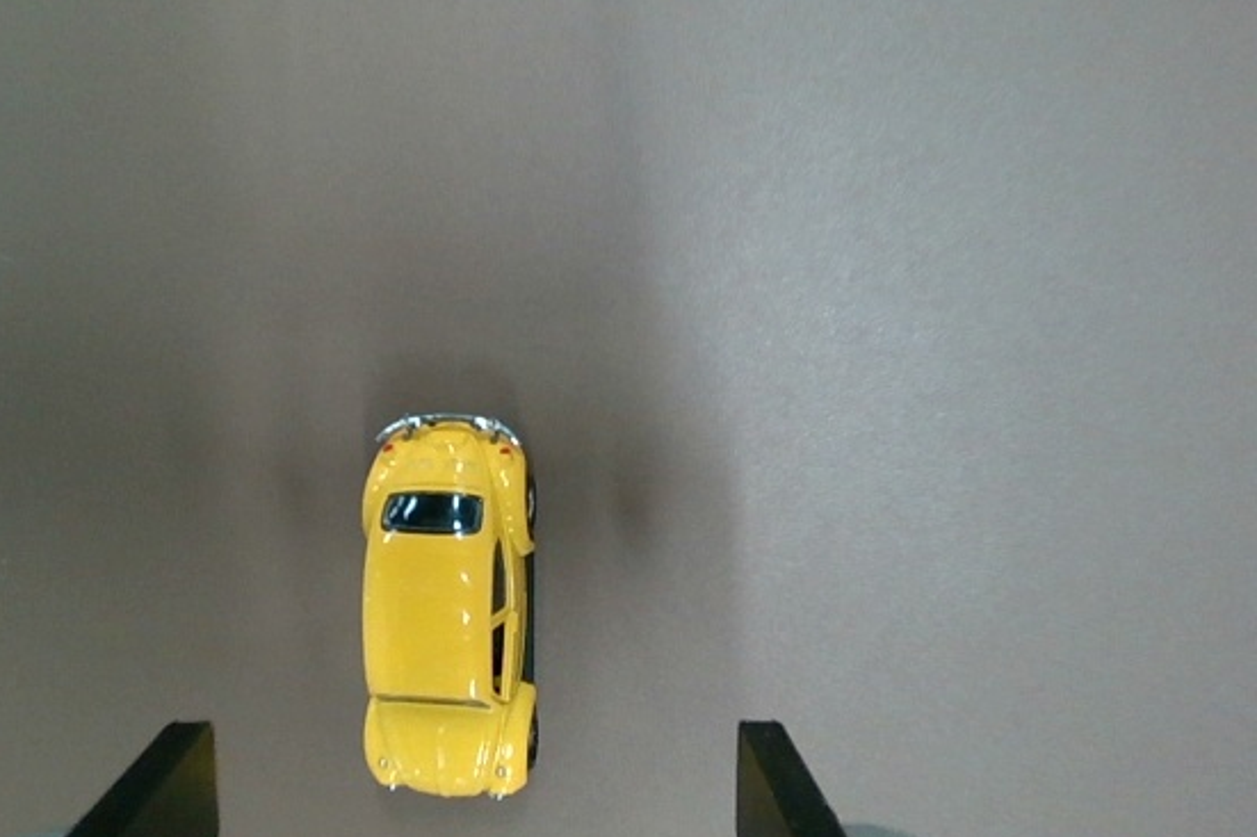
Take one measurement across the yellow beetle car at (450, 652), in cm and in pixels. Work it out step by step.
Real size ≈ 10.1 cm
Endpoints: (450, 416), (450, 794)
Size in the image = 794 - 416 = 378 px
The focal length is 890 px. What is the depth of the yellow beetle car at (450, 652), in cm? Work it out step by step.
Depth = focal length × real size / size in the image = 890 × 10.1 / 378 = 23.8 cm
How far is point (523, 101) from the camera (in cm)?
24.1
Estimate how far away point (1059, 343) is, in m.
0.229
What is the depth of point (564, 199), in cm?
24.2
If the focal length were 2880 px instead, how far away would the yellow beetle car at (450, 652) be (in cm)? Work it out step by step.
Depth = focal length × real size / size in the image = 2880 × 10.1 / 378 = 77.0 cm
